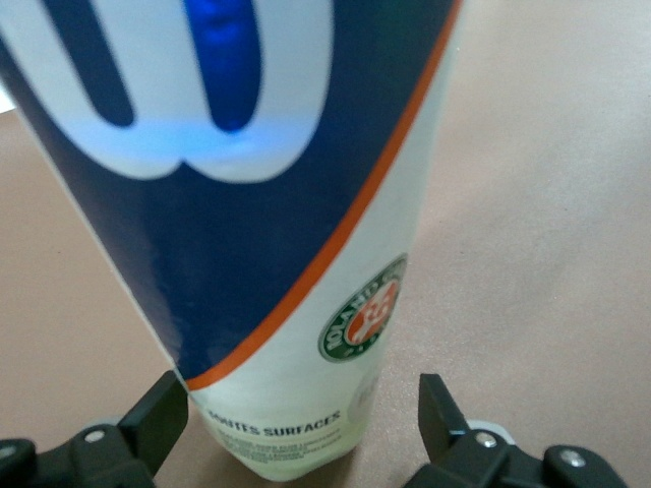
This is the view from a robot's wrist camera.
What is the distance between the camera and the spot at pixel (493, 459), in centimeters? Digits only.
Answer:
9.7
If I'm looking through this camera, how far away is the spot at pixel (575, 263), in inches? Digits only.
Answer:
9.8
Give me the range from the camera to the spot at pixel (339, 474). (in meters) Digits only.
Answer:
0.168
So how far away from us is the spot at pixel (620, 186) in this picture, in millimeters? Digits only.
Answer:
301
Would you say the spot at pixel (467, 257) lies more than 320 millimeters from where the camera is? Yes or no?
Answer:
No.
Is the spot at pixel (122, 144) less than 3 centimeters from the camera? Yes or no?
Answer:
No.
